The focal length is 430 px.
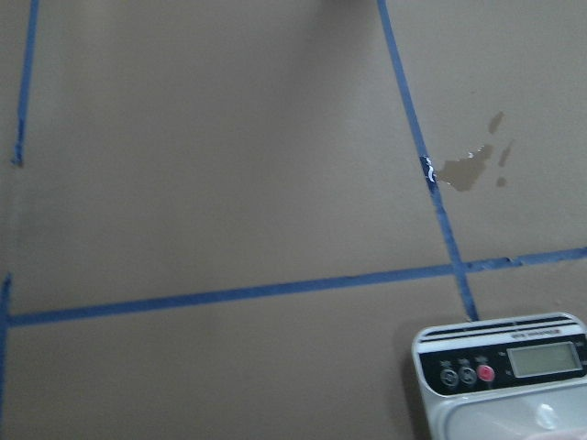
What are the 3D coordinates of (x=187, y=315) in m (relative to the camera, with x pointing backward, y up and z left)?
(-0.365, -0.080, 0.091)

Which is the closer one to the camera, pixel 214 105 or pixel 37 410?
pixel 37 410

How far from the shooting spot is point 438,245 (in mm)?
394

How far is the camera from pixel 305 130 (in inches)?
17.07

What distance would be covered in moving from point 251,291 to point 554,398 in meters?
0.248

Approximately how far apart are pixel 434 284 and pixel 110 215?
0.989 feet

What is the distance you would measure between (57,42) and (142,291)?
0.301 m

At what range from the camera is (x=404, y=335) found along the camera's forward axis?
14.29 inches

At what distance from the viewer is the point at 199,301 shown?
0.369 meters

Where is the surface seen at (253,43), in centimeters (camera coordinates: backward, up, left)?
(-47.1, 19.8, 4.5)

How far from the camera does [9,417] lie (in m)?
0.333

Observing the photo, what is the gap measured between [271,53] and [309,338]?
30.5 centimetres

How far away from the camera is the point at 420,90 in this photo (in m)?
0.455

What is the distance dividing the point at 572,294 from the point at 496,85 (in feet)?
0.754

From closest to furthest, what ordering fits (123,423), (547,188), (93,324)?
(123,423), (93,324), (547,188)

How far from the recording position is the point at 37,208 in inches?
15.59

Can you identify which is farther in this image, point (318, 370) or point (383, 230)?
point (383, 230)

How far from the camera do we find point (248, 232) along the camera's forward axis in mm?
393

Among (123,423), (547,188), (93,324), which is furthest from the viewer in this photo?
(547,188)

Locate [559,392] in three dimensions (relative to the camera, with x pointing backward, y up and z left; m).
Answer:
(-0.318, -0.128, -0.198)

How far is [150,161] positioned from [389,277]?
0.252 meters

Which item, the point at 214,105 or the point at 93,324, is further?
the point at 214,105

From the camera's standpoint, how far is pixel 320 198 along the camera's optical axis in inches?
16.03
